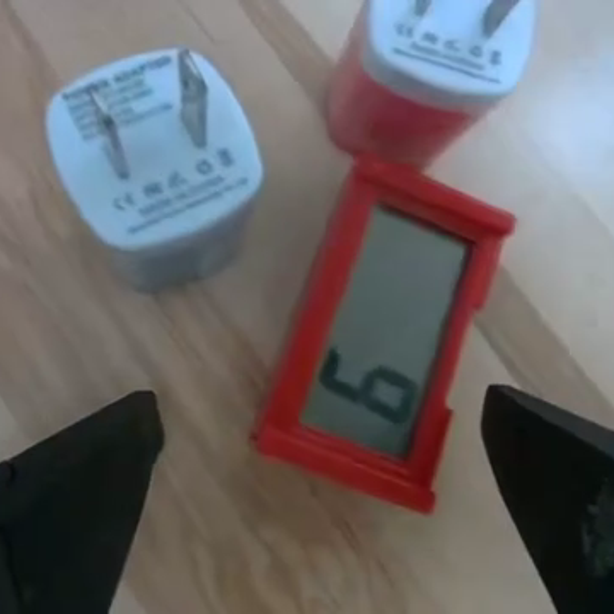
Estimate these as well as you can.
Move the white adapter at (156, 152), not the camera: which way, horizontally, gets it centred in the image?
right
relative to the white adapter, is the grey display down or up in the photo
down
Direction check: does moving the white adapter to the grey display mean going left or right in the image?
right
